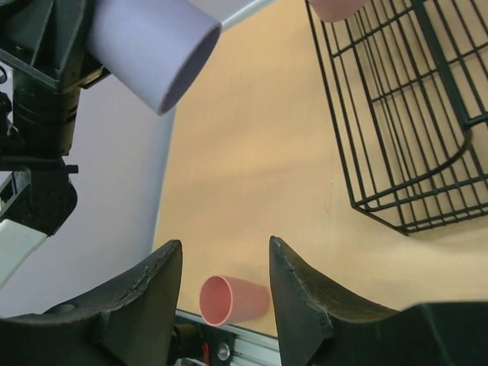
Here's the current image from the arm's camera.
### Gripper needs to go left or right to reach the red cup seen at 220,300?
I'd say left.

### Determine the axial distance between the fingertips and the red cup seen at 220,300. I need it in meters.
0.153 meters.

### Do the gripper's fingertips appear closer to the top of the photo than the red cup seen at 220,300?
Yes.

